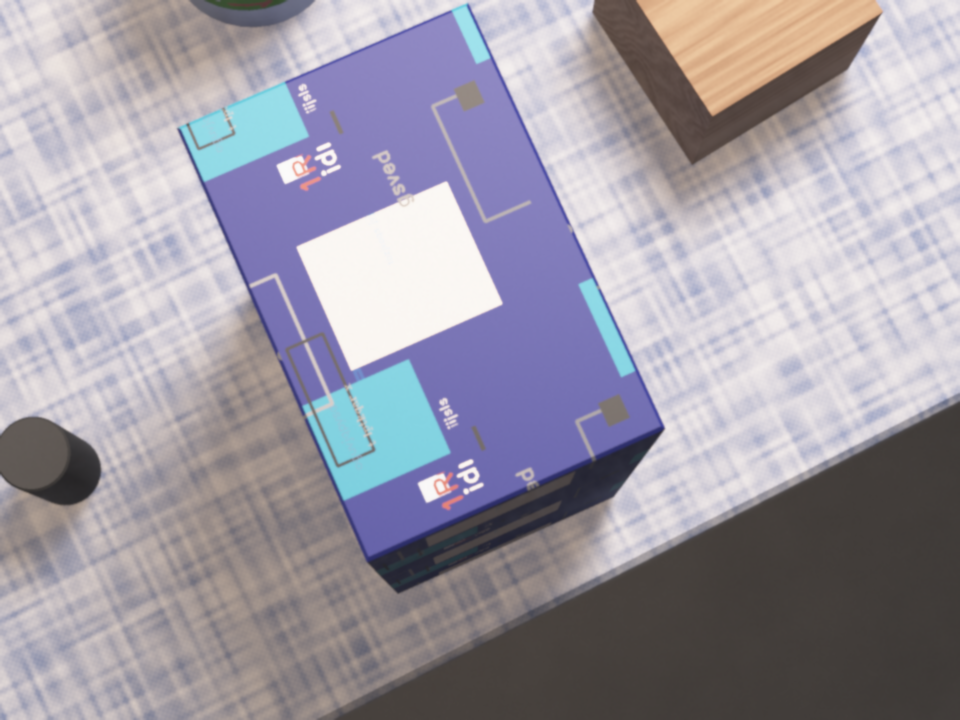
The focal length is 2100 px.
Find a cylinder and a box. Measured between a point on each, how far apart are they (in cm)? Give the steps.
Cylinder: at (48, 461), depth ≈ 51.7 cm
Box: at (426, 298), depth ≈ 40.7 cm
Offset in the image plane ≈ 10.2 cm
Depth offset = 51.7 - 40.7 = 11.0 cm
Distance = √(offset in the image plane² + depth offset²) = √(10.2² + 11.0²) = 15.0 cm
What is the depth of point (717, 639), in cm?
126.4
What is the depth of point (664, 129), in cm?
57.5
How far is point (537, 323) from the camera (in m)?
0.407
